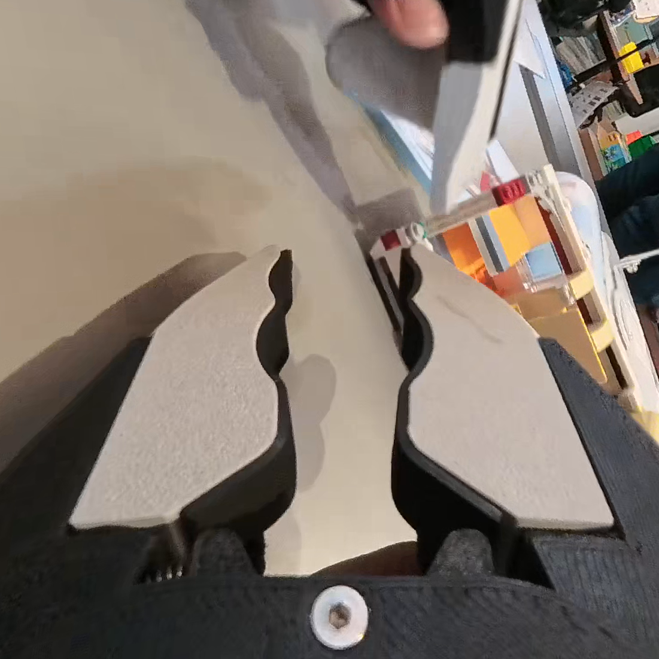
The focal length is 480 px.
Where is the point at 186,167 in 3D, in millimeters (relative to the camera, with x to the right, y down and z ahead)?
(-44, -51, 148)

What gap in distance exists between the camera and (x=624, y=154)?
5.142 feet

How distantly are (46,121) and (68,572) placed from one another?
0.108m

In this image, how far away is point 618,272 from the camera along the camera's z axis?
0.522 meters

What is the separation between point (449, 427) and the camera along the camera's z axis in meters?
0.077

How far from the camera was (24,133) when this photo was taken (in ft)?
0.380

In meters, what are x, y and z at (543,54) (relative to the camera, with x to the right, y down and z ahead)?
(0.275, -0.355, 0.571)

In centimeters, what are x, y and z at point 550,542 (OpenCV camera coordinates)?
(2.8, 2.6, 6.2)

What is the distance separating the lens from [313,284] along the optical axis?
177 millimetres

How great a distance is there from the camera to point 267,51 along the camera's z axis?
18.7cm

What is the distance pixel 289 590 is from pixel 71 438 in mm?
43

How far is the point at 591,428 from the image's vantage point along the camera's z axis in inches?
2.97

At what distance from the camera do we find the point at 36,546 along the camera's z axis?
0.065 metres

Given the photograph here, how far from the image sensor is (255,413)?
0.263ft

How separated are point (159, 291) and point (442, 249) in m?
0.120
